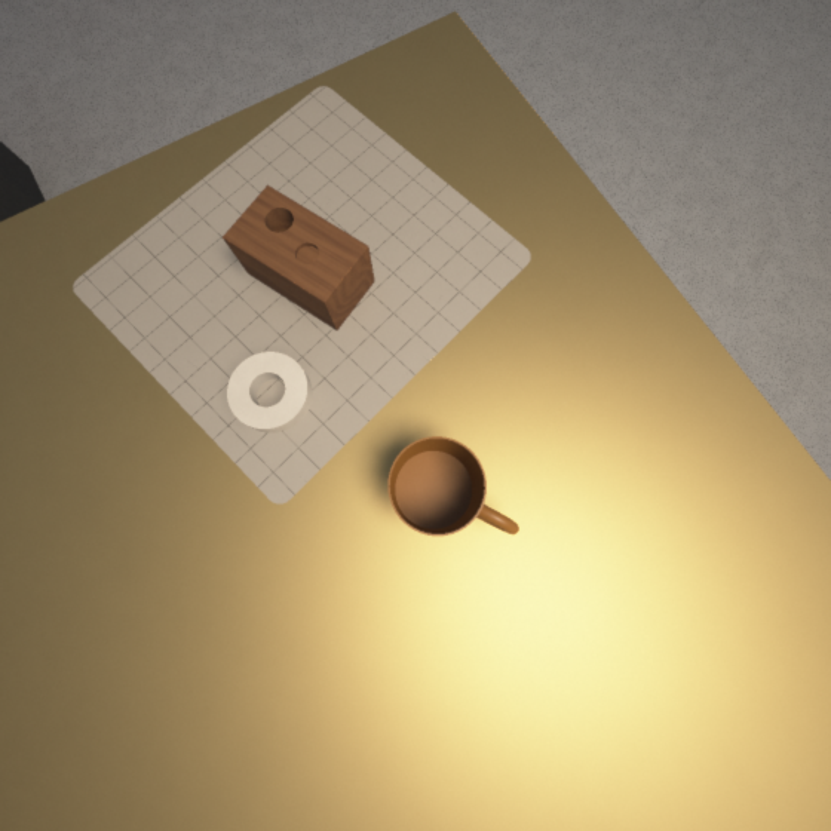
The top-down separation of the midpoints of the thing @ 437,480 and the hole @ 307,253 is 223 millimeters.
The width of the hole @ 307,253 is 20 millimeters.
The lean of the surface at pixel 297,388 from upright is 90°.
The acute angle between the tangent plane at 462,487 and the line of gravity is 89°.
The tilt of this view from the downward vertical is 12°.
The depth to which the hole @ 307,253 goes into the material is 4 millimeters.
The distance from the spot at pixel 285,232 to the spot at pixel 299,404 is 149 millimeters.
